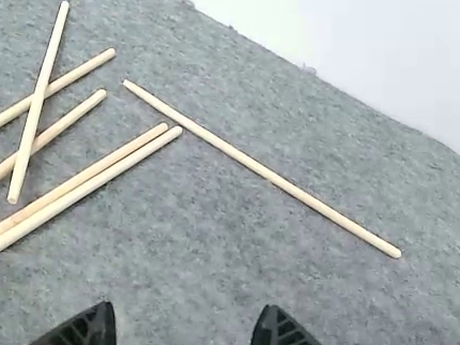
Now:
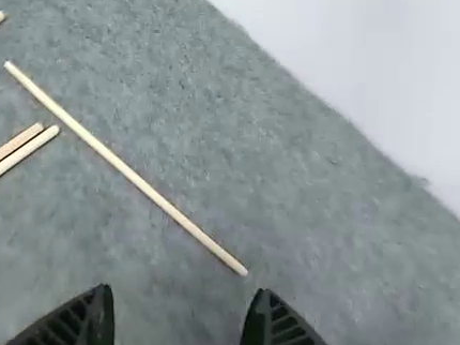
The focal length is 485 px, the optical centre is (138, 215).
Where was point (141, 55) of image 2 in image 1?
[234, 85]
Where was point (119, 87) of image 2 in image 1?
[223, 105]
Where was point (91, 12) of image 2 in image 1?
[184, 56]
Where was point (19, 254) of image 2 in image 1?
[170, 232]
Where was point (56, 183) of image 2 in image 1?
[189, 174]
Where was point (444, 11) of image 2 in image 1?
out of view
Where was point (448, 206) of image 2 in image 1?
out of view
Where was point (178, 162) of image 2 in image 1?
[294, 163]
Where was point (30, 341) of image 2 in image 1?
on the gripper
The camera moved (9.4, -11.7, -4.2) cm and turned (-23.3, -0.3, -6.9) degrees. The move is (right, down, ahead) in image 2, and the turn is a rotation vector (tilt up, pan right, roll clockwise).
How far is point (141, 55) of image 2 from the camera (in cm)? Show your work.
Match in image 1: (234, 85)
Lens distortion: small
With the camera's turn undone = (234, 85) rotated by (23.3, 0.3, 6.9) degrees = (291, -150)
Parallax in y = -150 - 55 = -205 px
Pixels from centre = -150 - 215 = -365 px
Depth = (focal length · move down - pixels from centre · move ahead) / parallax = (485 · (-11.7) - (-365) · (-4.2)) / (-205) = (-5674.5 - 1533) / (-205) = -7207.5 / (-205) = 35.2 cm
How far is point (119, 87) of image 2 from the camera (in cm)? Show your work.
Match in image 1: (223, 105)
Lens distortion: small
With the camera's turn undone = (223, 105) rotated by (23.3, 0.3, 6.9) degrees = (272, -123)
Parallax in y = -123 - 87 = -210 px
Pixels from centre = -123 - 215 = -338 px
Depth = (focal length · move down - pixels from centre · move ahead) / parallax = (485 · (-11.7) - (-338) · (-4.2)) / (-210) = (-5674.5 - 1419.6) / (-210) = -7094.1 / (-210) = 33.8 cm
